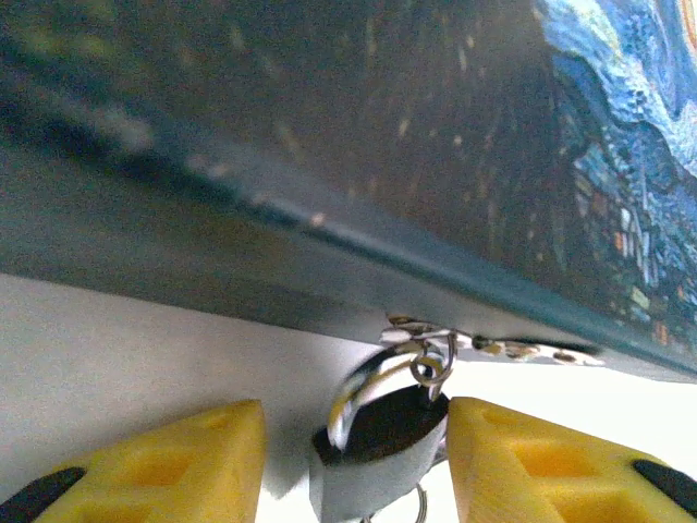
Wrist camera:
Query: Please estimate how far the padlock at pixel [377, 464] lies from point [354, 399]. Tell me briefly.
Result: Close to 0.5 inches.
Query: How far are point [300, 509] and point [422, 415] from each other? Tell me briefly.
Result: roughly 1.6 inches
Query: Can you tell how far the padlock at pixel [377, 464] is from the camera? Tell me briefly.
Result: Estimated at 3.4 inches.
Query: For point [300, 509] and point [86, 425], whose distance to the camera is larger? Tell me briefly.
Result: It would be point [300, 509].
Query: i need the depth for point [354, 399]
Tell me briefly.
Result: Around 3.4 inches.
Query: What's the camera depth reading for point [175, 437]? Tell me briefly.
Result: It's about 2.9 inches away.
